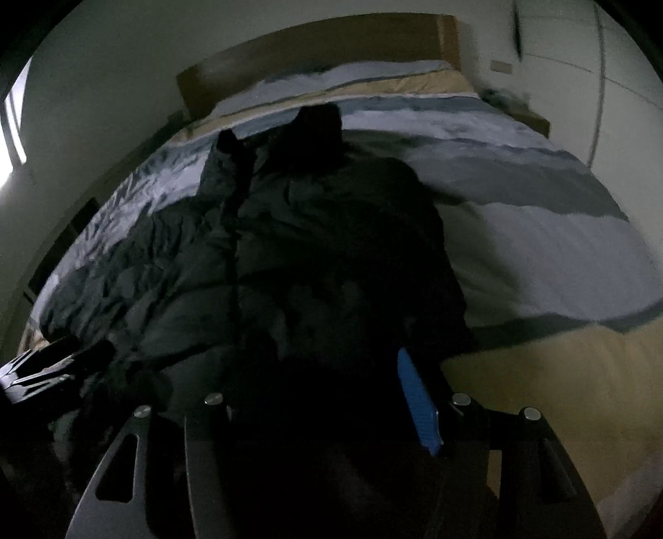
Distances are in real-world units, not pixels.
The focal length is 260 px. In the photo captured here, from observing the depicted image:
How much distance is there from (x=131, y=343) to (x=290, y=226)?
16.4 cm

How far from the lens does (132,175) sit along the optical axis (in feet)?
2.689

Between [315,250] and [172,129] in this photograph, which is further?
[172,129]

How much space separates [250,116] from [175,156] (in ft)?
1.390

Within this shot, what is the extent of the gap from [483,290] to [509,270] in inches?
1.71

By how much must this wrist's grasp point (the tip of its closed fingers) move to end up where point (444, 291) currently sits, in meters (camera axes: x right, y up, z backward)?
(0.069, 0.031, -0.026)

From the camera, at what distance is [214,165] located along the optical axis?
0.407 metres

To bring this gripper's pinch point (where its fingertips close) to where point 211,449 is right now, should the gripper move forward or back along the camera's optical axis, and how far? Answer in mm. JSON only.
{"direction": "back", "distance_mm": 76}

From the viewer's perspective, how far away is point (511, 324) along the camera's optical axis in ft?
0.599

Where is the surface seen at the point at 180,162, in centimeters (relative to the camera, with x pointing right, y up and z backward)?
(-61.4, 47.2, -78.0)

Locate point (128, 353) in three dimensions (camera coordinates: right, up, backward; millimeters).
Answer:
(-164, -55, -145)

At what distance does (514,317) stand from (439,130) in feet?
1.643

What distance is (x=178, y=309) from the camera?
14.3cm

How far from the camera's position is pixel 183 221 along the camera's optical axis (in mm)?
329

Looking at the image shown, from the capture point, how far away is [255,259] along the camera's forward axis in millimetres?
158

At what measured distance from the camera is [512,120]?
563 millimetres

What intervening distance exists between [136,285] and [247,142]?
336mm

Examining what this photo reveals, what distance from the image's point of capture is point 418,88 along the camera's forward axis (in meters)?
0.897

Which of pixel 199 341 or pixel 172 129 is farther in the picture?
pixel 172 129

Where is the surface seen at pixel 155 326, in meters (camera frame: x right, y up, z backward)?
(-0.128, -0.031, -0.145)

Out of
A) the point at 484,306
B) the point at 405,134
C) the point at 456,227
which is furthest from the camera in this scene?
the point at 405,134

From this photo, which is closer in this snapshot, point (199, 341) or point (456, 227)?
point (199, 341)

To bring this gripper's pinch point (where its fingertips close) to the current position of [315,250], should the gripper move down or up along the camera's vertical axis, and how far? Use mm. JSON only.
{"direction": "up", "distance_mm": 57}

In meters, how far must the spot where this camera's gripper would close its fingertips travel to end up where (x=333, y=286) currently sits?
0.038

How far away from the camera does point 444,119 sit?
0.559 meters

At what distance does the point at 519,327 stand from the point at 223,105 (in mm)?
1723

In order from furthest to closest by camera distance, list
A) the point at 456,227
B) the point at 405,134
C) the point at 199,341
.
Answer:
1. the point at 405,134
2. the point at 456,227
3. the point at 199,341
